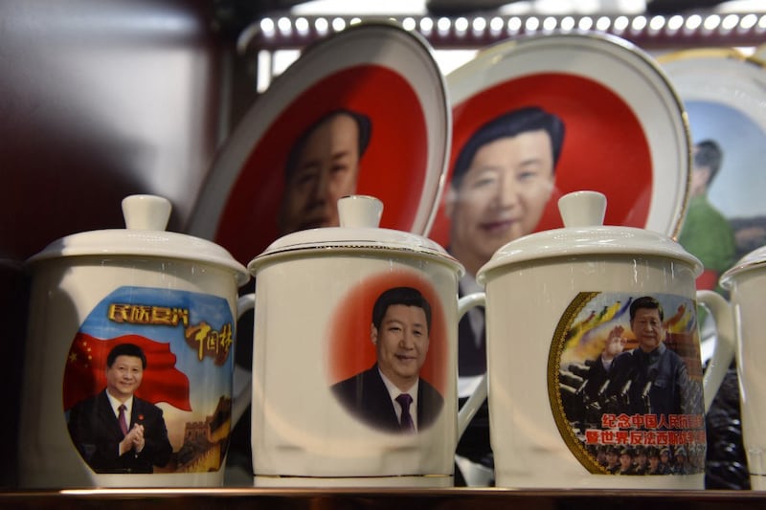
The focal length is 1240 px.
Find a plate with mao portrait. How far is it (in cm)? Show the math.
Location: (333, 143)
Edges: (193, 234), (439, 72)
Size in pixels = √((439 − 193)² + (234 − 72)²) = 295 px
Actual size ≈ 17.4 cm
Depth = focal length × actual size / size in pixels = 1240 × 17.4 / 295 = 73.1 cm
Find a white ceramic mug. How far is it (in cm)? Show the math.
Location: (570, 353)
Edges: (578, 192), (607, 485)
Size in pixels = √((607 − 578)² + (485 − 192)²) = 294 px
Actual size ≈ 12.8 cm
Depth = focal length × actual size / size in pixels = 1240 × 12.8 / 294 = 54.0 cm
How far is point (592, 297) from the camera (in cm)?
53.9
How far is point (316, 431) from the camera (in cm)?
54.5
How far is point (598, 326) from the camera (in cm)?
53.5
